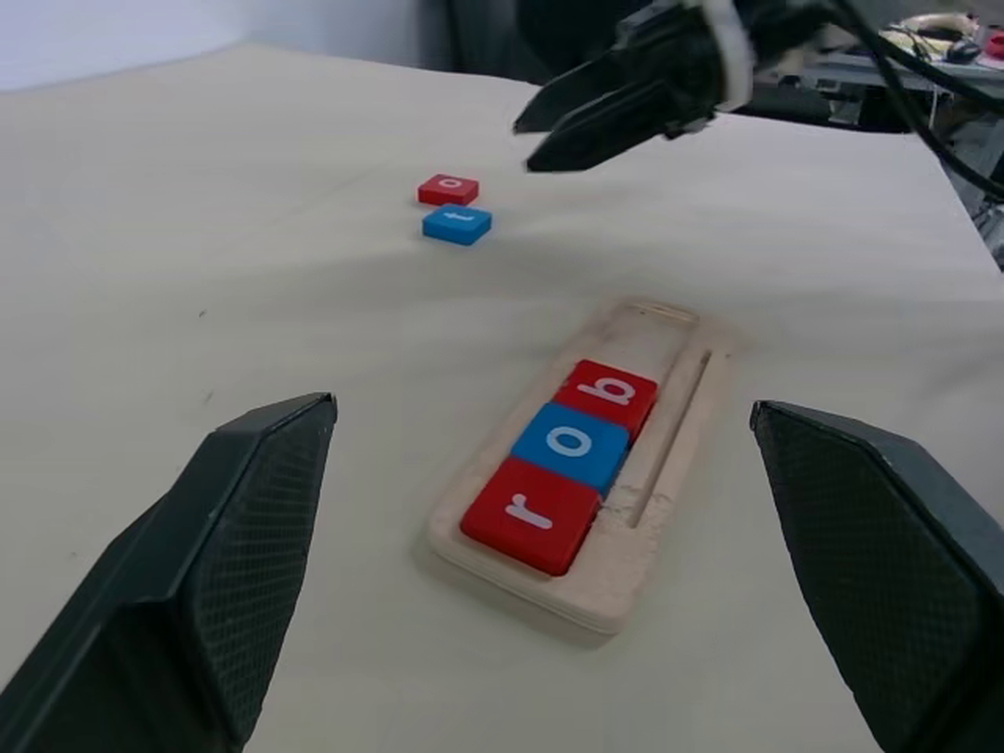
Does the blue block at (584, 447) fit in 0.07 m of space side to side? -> Yes.
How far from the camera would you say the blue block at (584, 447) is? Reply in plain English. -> About 0.189 m.
